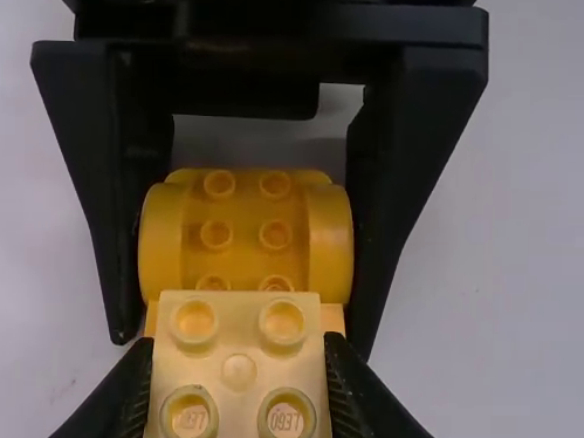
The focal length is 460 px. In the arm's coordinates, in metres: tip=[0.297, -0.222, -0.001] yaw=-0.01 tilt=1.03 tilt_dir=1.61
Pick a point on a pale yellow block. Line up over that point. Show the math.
Pale yellow block: at (239, 374)
Going straight down, the gripper lands at: (242, 361)
Error right in the picture ≈ 0.000 m
Error up in the picture ≈ -0.004 m
Picture right, in the arm's axes = (cos(yaw), sin(yaw)) = (cos(-0.01), sin(-0.01)) = (1.000, -0.010)
Picture up, in the arm's axes = (-sin(yaw), cos(yaw)) = (0.010, 1.000)
Move = error right · picture right + error up · picture up = 0.000 · (1.000, -0.010) + (-0.004) · (0.010, 1.000) = (0.000, -0.004) m
Goal = tip + move = (0.297, -0.222) + (0.000, -0.004) = (0.297, -0.226) m
Length of the move = √(0.000² + (-0.004)²) = 0.004 m
Lined up before the move (within 0.02 m)? 0.004 < 0.02, so yes
